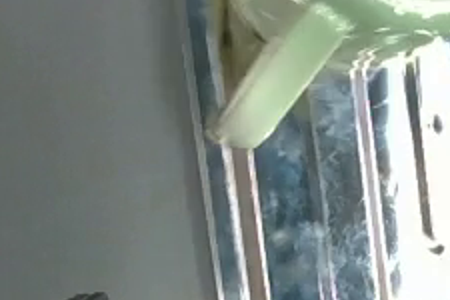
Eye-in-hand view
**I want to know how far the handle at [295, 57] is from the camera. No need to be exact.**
9 inches.

